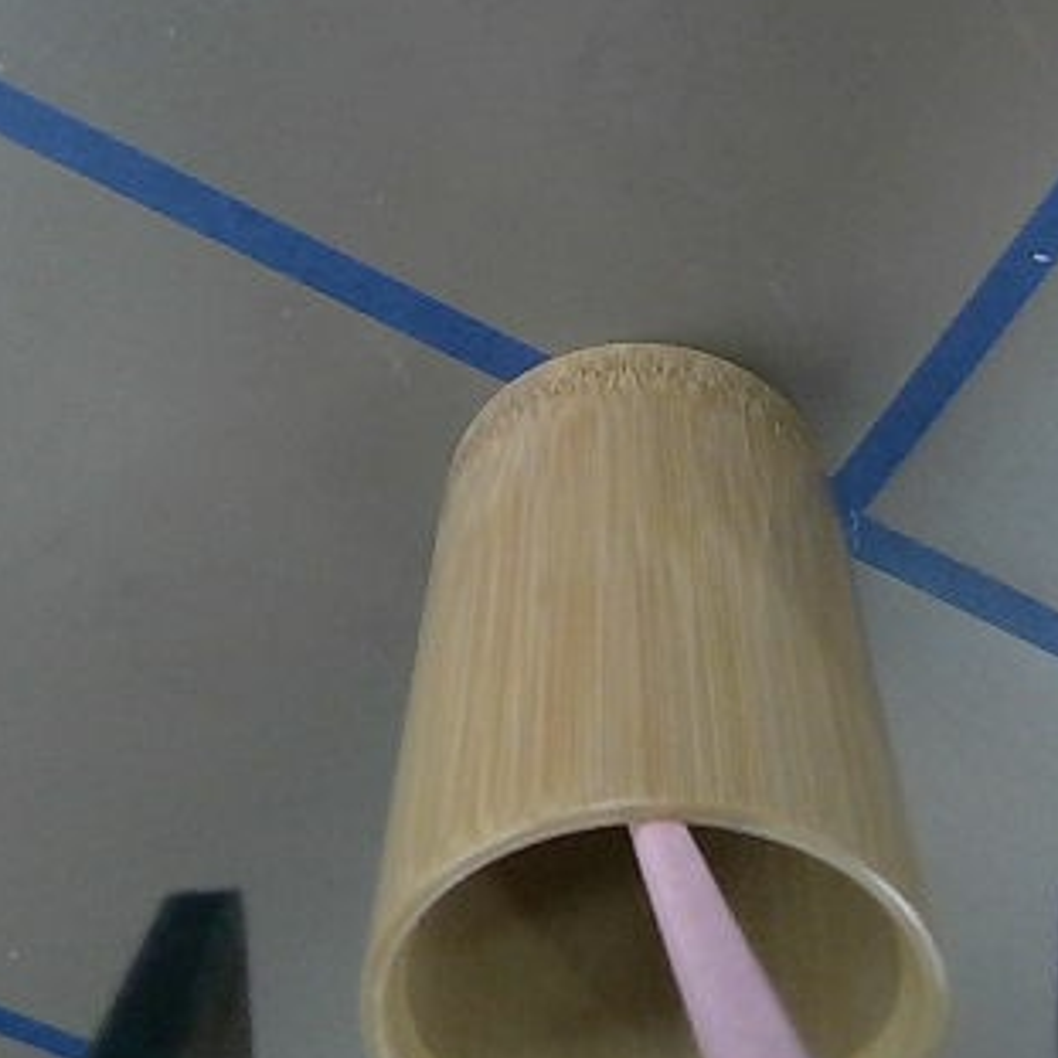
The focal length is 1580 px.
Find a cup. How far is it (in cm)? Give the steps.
Location: (641, 648)
Edges: (399, 763), (889, 763)
Span in pixels = 889 - 399 = 490 px
Real span ≈ 7.3 cm
Distance from the camera = focal length × real span / span in pixels = 1580 × 7.3 / 490 = 23.5 cm
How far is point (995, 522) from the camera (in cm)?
32.9
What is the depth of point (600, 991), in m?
0.27
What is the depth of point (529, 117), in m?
0.29
